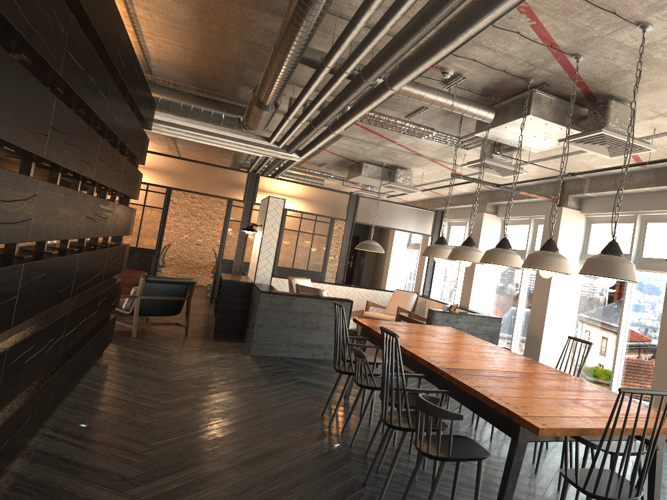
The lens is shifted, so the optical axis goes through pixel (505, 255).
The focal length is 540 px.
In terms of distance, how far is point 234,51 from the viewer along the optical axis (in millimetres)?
4863

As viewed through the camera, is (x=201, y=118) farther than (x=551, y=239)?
Yes

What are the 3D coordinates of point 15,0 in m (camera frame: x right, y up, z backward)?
(-1.68, 0.87, -1.85)

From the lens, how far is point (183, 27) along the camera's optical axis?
448 centimetres

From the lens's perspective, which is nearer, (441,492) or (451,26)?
(451,26)

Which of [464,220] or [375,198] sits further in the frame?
[464,220]

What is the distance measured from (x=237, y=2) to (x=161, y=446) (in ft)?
10.2

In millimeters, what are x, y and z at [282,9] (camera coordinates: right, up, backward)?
(-1584, 1742, -3835)

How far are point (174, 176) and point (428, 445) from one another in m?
9.34

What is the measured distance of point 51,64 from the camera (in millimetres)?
2329

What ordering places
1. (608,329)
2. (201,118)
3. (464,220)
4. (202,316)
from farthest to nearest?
(464,220), (202,316), (608,329), (201,118)

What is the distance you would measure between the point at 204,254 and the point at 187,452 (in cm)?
1238

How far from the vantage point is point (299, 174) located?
458 inches

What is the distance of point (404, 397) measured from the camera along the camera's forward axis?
3.31m

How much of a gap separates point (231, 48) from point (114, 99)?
1350mm

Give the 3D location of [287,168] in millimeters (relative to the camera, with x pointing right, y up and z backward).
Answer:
(-3658, 1452, -9091)

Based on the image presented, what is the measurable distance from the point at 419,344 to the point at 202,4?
121 inches

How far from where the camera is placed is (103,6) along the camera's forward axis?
3.01 m

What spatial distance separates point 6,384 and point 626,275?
3.08m

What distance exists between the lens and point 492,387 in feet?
10.9

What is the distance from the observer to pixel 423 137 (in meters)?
6.07

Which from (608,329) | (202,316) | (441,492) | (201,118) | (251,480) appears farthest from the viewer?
(202,316)

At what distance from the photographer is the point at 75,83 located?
108 inches
